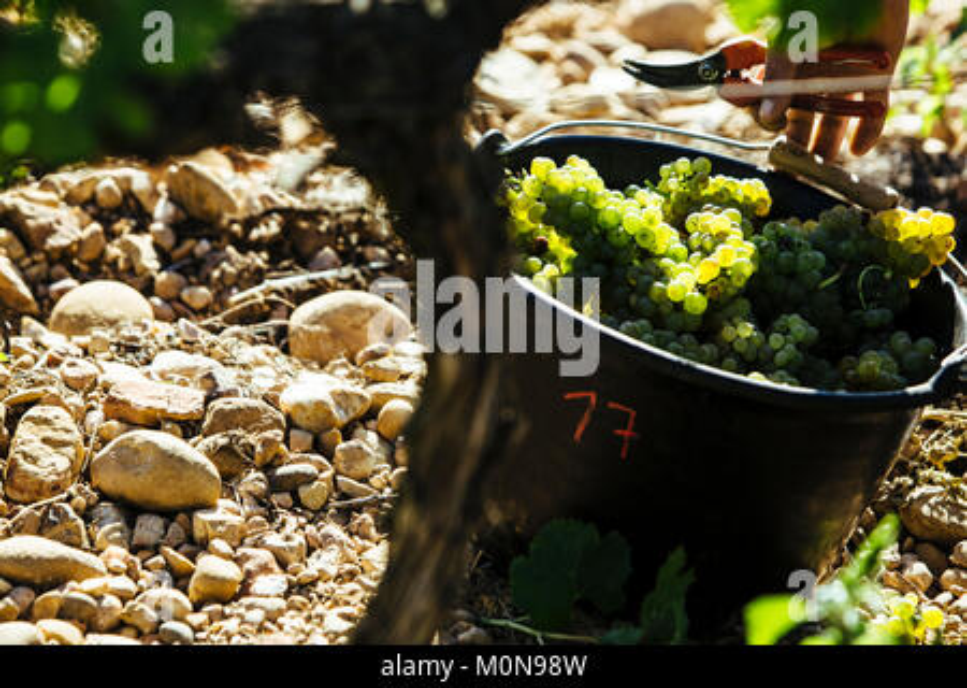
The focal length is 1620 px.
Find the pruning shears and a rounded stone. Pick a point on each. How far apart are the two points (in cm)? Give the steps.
Pruning shears: pixel (751, 72), depth: about 114.6 cm
Rounded stone: pixel (155, 471), depth: about 109.7 cm
Difference in the image plane: about 49.6 cm
Depth difference = 114.6 - 109.7 = 4.9 cm
Total distance = sqrt(difference in the image plane^2 + depth difference^2) = sqrt(49.6^2 + 4.9^2) = 49.8 cm
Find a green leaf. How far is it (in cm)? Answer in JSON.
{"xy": [551, 572], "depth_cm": 100.2}
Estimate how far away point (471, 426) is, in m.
0.820
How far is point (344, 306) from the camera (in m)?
1.318
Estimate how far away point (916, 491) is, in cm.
120.5
